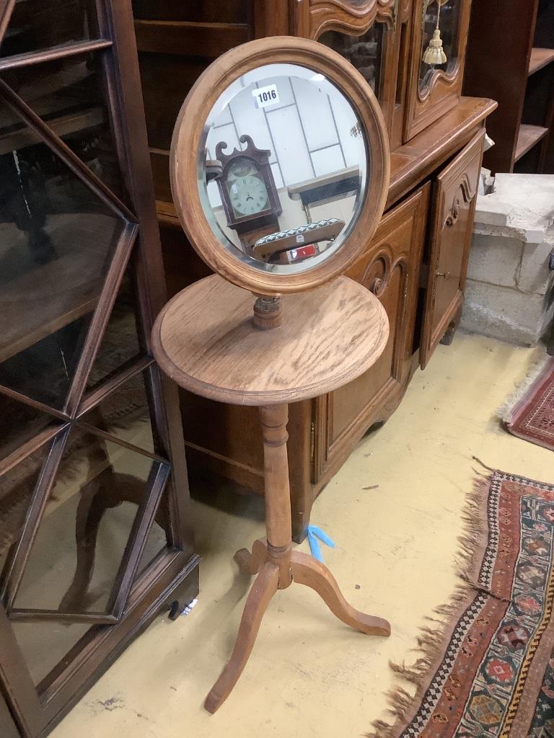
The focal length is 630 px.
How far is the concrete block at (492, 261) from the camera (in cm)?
201.4
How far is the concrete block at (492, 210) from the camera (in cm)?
192.5
